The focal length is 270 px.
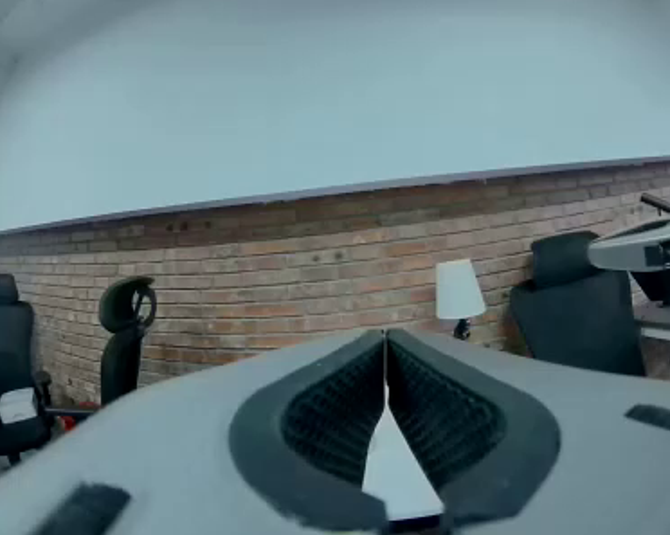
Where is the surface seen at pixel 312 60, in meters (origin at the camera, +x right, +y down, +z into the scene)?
(-0.124, -0.824, 0.899)

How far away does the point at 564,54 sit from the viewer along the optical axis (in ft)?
2.36

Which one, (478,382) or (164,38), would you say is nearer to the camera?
(478,382)

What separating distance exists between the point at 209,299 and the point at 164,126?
741mm

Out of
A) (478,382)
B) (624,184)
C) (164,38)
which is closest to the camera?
(478,382)

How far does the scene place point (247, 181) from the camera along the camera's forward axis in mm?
927

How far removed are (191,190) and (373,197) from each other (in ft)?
2.27

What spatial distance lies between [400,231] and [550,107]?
832 mm

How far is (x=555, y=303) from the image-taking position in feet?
2.61

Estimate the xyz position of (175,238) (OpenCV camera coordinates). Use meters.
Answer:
(-0.686, -0.096, 1.119)

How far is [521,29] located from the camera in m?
0.75

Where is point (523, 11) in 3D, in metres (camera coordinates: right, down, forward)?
(0.912, -1.241, 0.744)

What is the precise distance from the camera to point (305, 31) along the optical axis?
90.6 centimetres

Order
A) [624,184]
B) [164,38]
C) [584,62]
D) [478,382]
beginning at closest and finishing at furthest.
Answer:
[478,382], [584,62], [624,184], [164,38]

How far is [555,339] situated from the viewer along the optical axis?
76.9 cm

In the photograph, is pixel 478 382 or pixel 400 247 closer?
pixel 478 382

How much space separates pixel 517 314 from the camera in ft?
2.72

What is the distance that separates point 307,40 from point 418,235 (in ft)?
3.15

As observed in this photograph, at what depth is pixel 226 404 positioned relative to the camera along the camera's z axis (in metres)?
0.07

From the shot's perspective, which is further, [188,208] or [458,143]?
[188,208]

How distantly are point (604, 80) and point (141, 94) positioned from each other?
7.467 feet

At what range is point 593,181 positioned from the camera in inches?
33.86

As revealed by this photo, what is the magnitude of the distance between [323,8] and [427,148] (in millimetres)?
878
